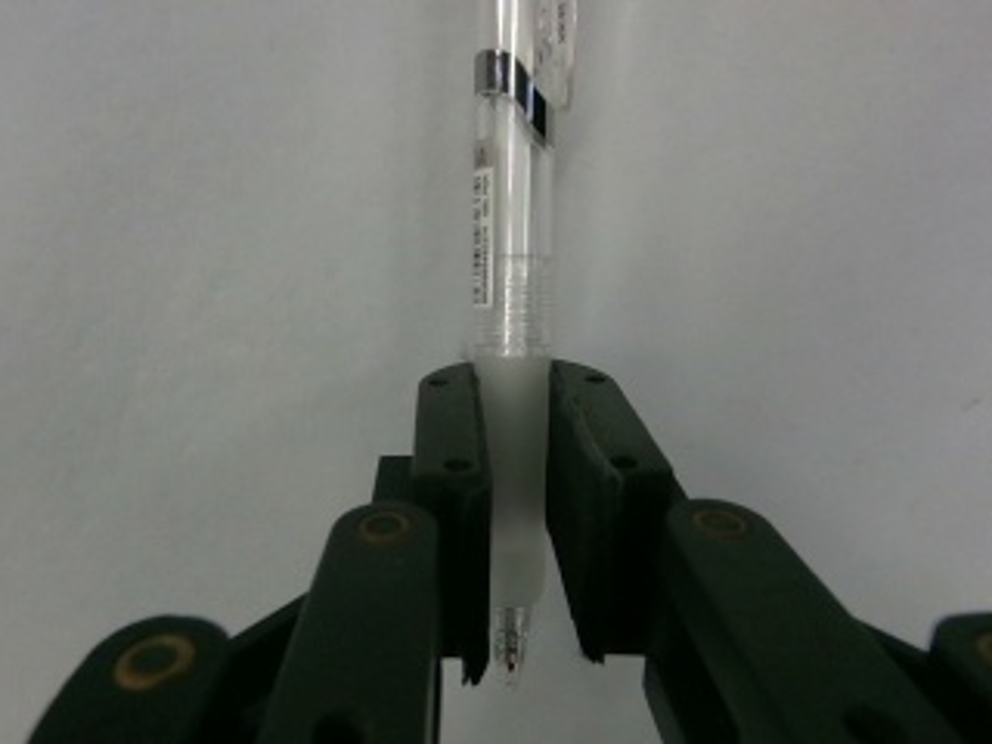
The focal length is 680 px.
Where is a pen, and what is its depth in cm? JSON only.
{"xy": [516, 286], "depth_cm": 9.0}
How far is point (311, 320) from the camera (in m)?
0.121
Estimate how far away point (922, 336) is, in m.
0.120
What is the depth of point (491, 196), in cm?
9.0
